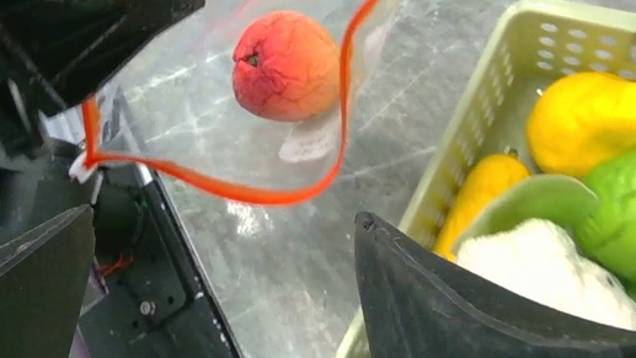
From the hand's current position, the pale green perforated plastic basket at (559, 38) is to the right.
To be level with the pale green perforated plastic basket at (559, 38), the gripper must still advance 16.5 centimeters.
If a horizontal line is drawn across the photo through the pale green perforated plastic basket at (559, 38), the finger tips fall below it.
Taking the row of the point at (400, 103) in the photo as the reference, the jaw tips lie below it.
